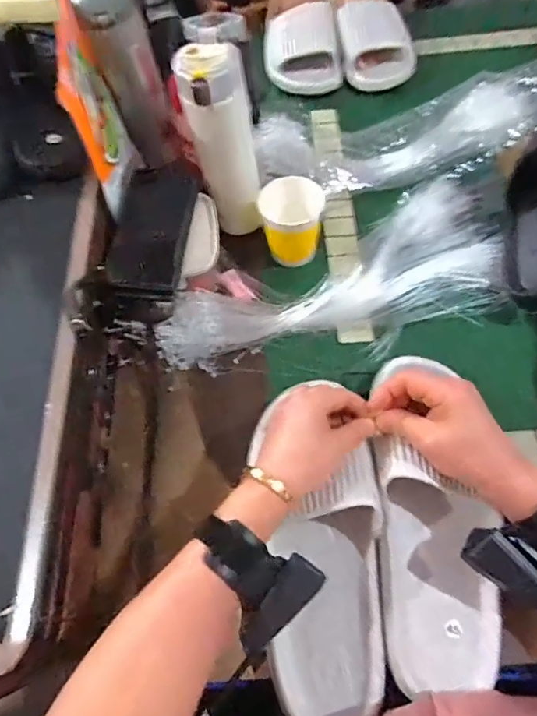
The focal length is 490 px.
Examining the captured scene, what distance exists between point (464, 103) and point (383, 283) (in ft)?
1.063

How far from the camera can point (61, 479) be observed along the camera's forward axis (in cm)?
40.6

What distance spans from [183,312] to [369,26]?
1.775 ft

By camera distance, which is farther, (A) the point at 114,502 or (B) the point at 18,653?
(A) the point at 114,502

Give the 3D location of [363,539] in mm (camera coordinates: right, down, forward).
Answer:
(82, 158, 428)

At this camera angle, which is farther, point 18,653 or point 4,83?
point 4,83

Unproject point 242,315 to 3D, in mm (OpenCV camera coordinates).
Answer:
(-29, -48, 554)

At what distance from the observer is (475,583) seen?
0.411 m

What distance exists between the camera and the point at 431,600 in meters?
0.409

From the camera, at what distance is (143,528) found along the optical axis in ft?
1.530

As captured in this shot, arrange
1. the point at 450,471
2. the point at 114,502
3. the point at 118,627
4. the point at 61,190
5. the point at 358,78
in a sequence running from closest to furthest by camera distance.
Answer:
the point at 118,627 → the point at 450,471 → the point at 114,502 → the point at 61,190 → the point at 358,78

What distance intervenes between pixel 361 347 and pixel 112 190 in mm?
318

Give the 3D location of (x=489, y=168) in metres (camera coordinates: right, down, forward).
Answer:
(0.285, -0.245, 0.639)

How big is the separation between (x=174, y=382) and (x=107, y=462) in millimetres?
106

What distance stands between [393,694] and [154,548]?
0.234 metres

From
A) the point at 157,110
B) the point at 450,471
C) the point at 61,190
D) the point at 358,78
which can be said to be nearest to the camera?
the point at 450,471

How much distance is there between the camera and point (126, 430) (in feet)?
1.691

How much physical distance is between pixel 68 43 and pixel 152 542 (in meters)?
0.478

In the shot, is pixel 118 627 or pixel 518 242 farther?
pixel 518 242

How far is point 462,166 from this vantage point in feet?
2.133

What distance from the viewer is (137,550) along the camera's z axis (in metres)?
0.456

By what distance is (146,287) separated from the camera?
0.520m

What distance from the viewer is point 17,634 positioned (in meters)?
0.337
